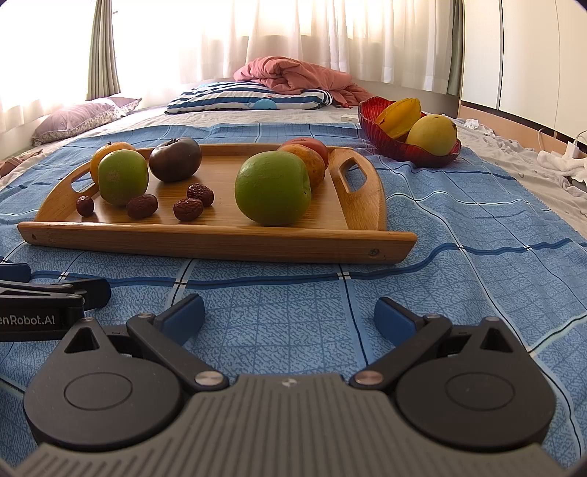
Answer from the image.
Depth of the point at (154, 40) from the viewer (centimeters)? 123 cm.
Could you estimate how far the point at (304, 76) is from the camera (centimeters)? 100 cm.
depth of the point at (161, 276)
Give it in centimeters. 17 cm.
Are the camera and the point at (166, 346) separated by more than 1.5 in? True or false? True.
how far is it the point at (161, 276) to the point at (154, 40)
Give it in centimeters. 179 cm.
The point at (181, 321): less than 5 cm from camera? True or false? False.
